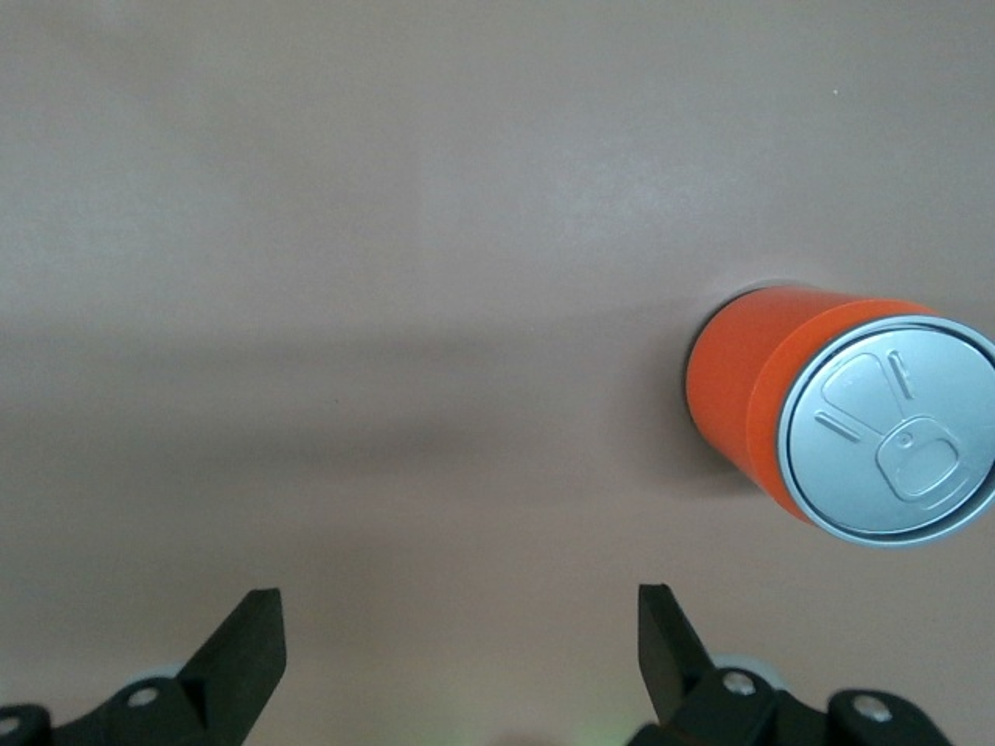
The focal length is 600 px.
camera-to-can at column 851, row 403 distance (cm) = 40.4
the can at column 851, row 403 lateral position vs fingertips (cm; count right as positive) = 25.0
